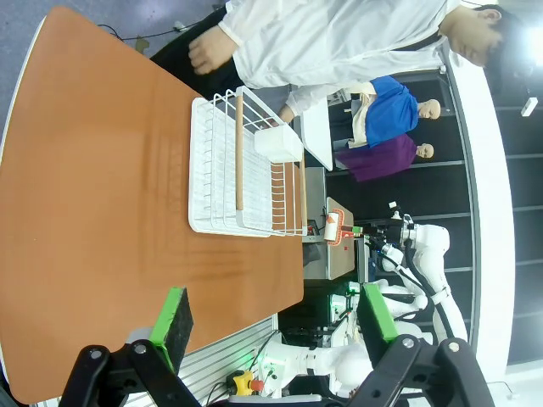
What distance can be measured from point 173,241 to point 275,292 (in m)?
0.55

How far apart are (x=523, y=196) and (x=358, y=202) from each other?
2275mm

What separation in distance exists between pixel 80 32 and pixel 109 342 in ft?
1.63

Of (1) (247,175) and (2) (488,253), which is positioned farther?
(2) (488,253)

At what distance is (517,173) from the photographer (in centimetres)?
301.6

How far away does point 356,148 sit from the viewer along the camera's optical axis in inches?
107.18

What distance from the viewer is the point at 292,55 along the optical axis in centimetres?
74.6

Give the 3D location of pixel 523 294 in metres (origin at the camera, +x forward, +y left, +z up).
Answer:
(2.833, -3.178, -1.093)

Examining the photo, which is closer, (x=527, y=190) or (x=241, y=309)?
(x=241, y=309)

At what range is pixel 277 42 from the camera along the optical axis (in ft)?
2.39

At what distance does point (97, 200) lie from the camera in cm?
41.7

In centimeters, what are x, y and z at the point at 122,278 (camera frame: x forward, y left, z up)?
(44.9, 24.0, -11.4)

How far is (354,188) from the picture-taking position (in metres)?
3.96

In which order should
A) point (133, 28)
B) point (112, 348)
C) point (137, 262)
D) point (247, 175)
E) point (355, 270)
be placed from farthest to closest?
point (355, 270)
point (133, 28)
point (247, 175)
point (137, 262)
point (112, 348)

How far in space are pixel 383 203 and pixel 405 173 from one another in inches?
19.67

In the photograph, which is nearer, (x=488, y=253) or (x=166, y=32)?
(x=166, y=32)

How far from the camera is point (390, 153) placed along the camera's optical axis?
2.56 metres

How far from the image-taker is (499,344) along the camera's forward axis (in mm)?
2855

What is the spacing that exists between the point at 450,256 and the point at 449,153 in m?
1.34

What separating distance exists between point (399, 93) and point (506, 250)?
8.048 feet

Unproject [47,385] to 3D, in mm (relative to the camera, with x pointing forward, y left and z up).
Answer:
(280, 299, -237)

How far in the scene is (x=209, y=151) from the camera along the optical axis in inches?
28.51

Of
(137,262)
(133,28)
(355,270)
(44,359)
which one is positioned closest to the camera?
(44,359)
